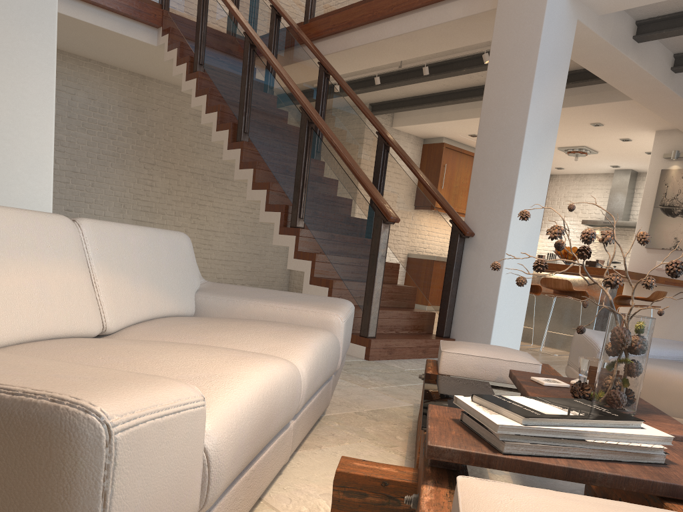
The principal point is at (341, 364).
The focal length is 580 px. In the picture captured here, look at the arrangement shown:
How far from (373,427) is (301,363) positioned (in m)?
0.83

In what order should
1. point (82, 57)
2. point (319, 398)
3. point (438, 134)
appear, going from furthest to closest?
point (438, 134)
point (82, 57)
point (319, 398)

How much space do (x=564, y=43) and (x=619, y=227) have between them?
692 cm

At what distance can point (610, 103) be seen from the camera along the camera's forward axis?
6.67 metres

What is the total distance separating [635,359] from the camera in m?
1.57

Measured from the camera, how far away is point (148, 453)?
0.82m

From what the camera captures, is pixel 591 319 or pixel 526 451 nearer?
pixel 526 451

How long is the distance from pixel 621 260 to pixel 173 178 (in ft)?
25.9

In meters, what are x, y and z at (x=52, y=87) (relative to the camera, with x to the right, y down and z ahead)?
(-1.14, -1.09, 2.29)

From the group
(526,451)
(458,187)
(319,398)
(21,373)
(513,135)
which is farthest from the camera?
(458,187)

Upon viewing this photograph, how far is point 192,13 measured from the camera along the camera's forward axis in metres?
6.19

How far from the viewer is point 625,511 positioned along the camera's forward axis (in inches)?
31.9

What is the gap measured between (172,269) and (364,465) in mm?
1416

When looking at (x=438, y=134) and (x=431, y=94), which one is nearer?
(x=431, y=94)

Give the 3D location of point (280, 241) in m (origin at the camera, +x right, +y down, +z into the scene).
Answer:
(-0.53, -1.07, 5.06)

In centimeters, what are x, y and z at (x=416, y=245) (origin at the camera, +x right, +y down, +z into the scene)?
(66, -106, 514)

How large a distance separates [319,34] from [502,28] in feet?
8.45

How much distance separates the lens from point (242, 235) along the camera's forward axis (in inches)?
378

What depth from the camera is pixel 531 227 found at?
4.70 m

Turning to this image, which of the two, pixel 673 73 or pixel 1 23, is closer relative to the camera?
pixel 1 23

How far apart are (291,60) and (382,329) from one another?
3608 mm

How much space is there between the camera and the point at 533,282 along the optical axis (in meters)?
6.66

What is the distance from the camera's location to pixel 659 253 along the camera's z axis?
759 cm
